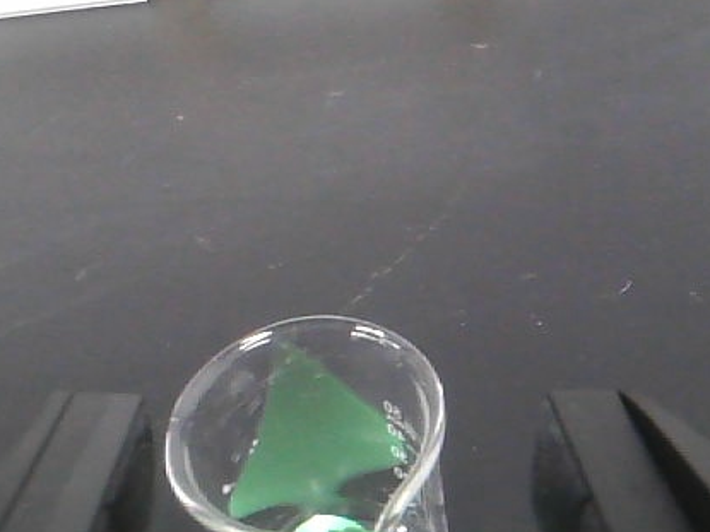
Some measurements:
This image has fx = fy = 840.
The spot at (x=476, y=502) is how far from the camera? No need to be exact. Spell it out. twenty centimetres
does the spot at (x=596, y=67) sit further than 20 centimetres away from the lens yes
So how far away from us is the spot at (x=389, y=166) in this picture? No need to be exact. Spell it out. thirty-one centimetres
